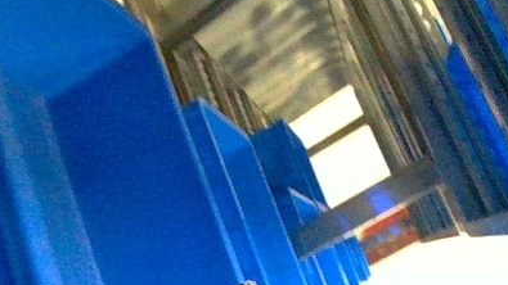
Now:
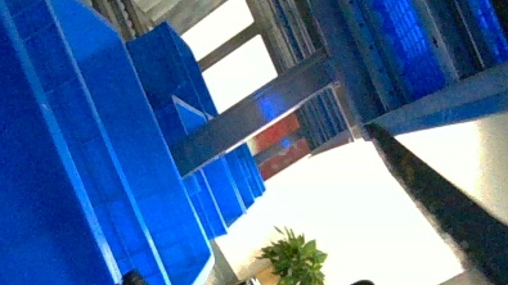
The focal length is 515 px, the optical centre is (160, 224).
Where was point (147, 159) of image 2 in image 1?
[266, 243]
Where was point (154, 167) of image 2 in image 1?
[273, 250]
